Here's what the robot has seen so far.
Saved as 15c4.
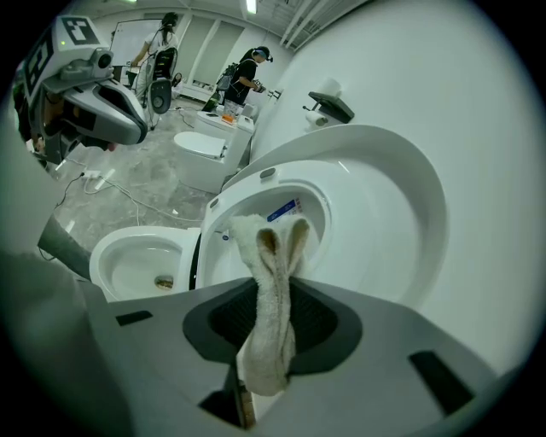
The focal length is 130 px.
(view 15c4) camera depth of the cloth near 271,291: 8.8 cm
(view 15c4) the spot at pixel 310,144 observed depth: 22.0 cm
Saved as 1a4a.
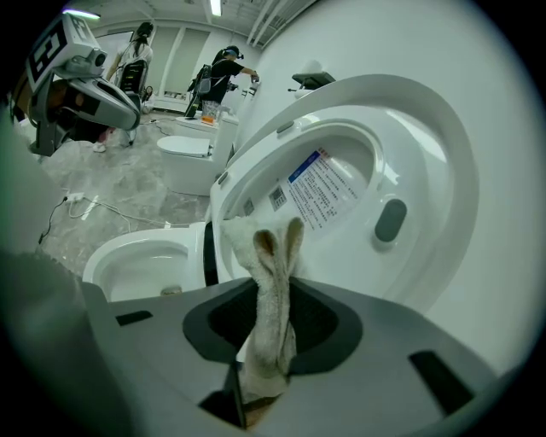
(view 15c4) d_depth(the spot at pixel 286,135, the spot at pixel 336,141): 64.5 cm
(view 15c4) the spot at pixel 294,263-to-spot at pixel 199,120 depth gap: 103.6 cm
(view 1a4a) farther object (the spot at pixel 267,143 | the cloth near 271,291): the spot at pixel 267,143
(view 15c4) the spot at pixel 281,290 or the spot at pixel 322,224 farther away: the spot at pixel 322,224
